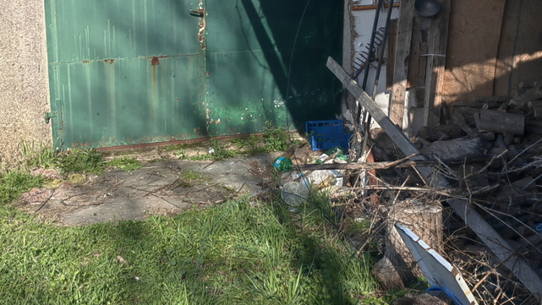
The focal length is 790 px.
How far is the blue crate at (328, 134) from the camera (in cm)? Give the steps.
Opposite edges: (306, 134), (350, 135)
Actual size ≈ 34.9 cm
Size in pixels = √((350 - 306)² + (135 - 134)²) = 44 px
Distance = focal length · actual size / size in pixels = 790 · 34.9 / 44 = 626.6 cm
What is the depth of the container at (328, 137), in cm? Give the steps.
Opposite edges: (306, 135), (350, 135)
Actual size ≈ 34.9 cm
Size in pixels = 350 - 306 = 44 px
Distance = focal length · actual size / size in pixels = 790 · 34.9 / 44 = 626.6 cm
